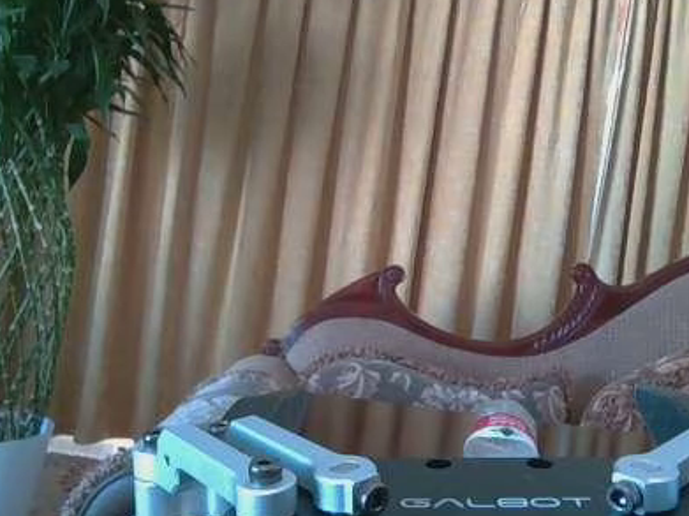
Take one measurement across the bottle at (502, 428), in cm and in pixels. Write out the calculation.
Real size: about 5.7 cm
Opposite edges: (473, 428), (534, 428)
Size in the image = 534 - 473 = 61 px
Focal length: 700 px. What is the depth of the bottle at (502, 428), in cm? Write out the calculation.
Depth = focal length * real size / size in the image = 700 * 5.7 / 61 = 65.4 cm
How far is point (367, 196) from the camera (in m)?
2.558
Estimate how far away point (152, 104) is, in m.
2.511
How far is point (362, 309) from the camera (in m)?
2.016
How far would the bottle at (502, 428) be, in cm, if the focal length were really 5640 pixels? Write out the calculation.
Depth = focal length * real size / size in the image = 5640 * 5.7 / 61 = 527.0 cm
